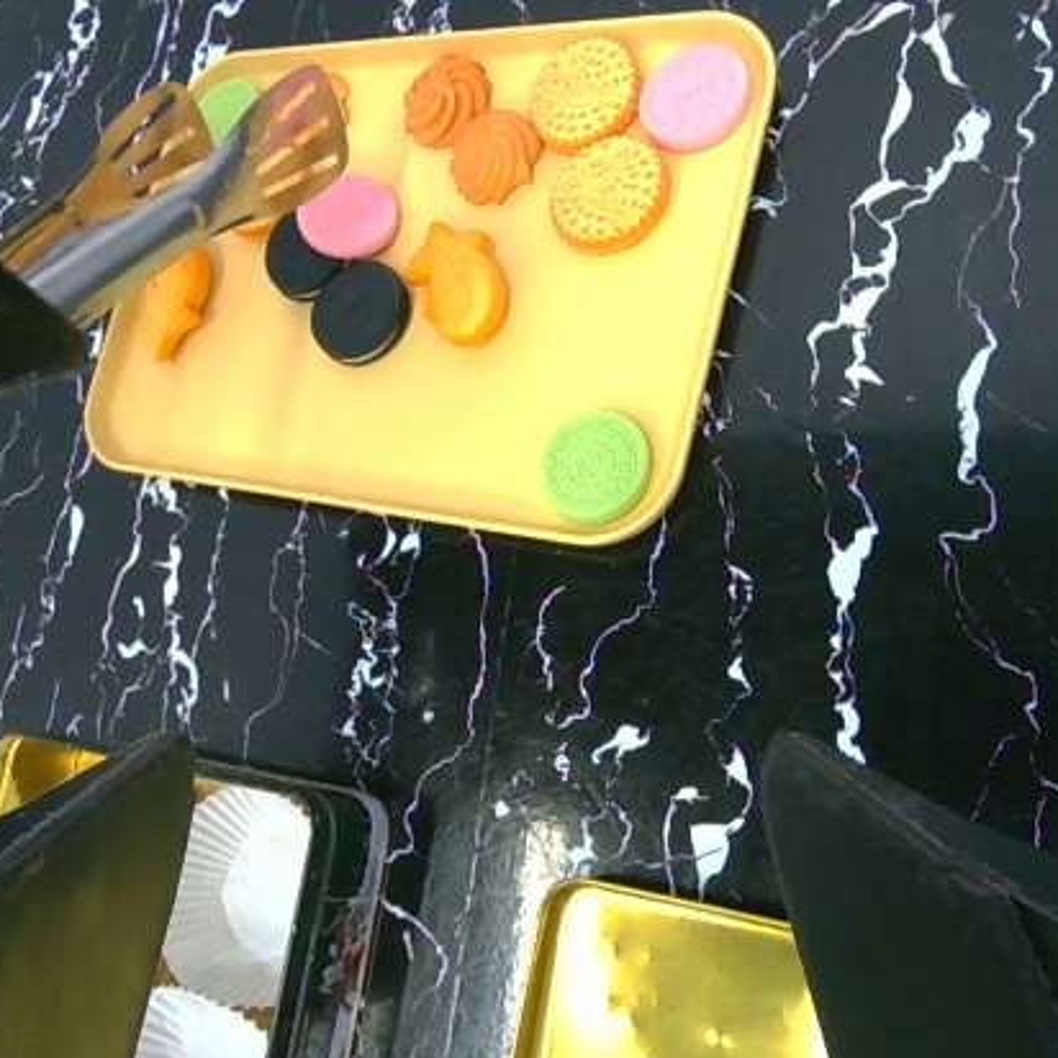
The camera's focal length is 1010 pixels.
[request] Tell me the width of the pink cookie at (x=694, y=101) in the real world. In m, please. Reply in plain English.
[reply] Width-wise, the pink cookie at (x=694, y=101) comes in at 0.04 m.
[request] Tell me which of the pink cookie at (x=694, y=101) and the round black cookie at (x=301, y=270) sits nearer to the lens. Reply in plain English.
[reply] In the depth comparison of the pink cookie at (x=694, y=101) and the round black cookie at (x=301, y=270), the closer one is the pink cookie.
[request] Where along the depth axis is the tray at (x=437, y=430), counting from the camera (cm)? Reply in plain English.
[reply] From where the picture was taken, the tray at (x=437, y=430) is about 43 cm away.
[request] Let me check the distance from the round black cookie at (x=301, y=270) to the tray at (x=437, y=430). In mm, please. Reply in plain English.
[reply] The round black cookie at (x=301, y=270) and the tray at (x=437, y=430) sit about 108 mm from each other.
